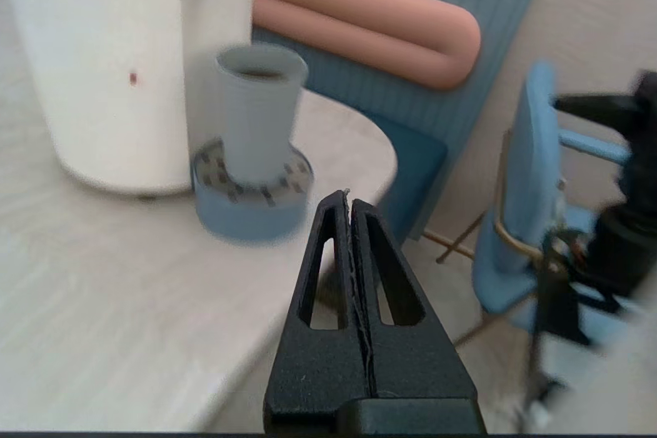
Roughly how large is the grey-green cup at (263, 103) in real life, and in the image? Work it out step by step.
Actual span ≈ 12.7 cm
Edge pixels: (261, 44), (268, 184)
Apparent span = √((268 - 261)² + (184 - 44)²) = 140 px
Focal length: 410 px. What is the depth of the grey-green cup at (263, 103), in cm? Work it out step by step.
Distance from the camera = focal length × actual span / apparent span = 410 × 12.7 / 140 = 37.2 cm
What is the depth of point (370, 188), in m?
0.500
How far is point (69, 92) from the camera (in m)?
0.346
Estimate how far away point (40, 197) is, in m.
0.413
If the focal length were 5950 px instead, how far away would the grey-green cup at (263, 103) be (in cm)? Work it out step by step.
Distance from the camera = focal length × actual span / apparent span = 5950 × 12.7 / 140 = 539.8 cm
